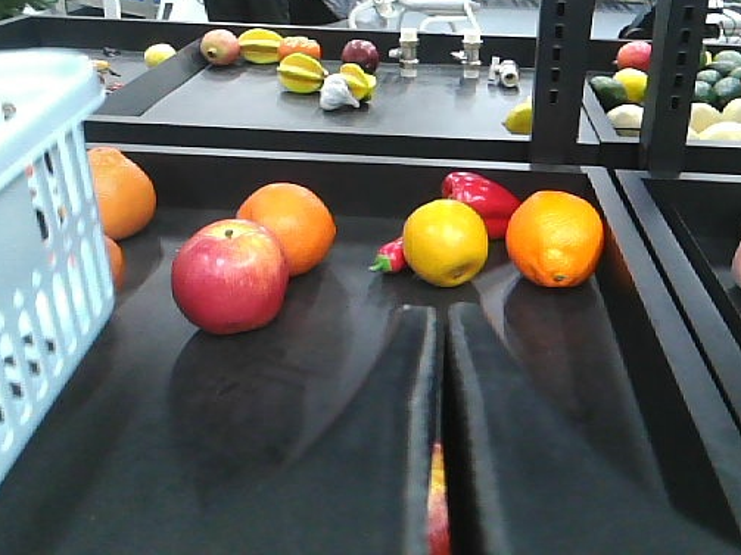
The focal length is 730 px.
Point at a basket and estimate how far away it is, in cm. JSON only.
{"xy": [39, 267], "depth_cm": 42.8}
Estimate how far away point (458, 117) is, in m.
1.254
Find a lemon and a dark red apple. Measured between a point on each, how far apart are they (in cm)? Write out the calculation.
Lemon: pixel (445, 242), depth ~ 67.4 cm
Dark red apple: pixel (360, 53), depth ~ 146.0 cm
Offset in the image plane ~ 35.1 cm
Depth offset = 146.0 - 67.4 = 78.6 cm
Distance = sqrt(offset in the image plane**2 + depth offset**2) = sqrt(35.1**2 + 78.6**2) = 86.1 cm
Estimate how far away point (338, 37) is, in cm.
158.8
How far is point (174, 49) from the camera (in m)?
1.607
